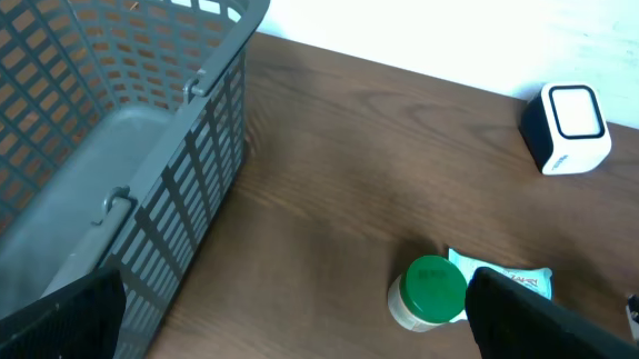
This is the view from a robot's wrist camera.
Operator: Going by the photo, to move the green-lidded jar to where the packet is, would you go right or left?
Robot: Right.
Operator: Down or up in the picture: which way must the green-lidded jar go to end up at the large grey basket at x=91, y=46?
Robot: Up.
Operator: Determine if the large grey basket at x=91, y=46 sits right or left of the green-lidded jar in the picture.
Robot: Left.
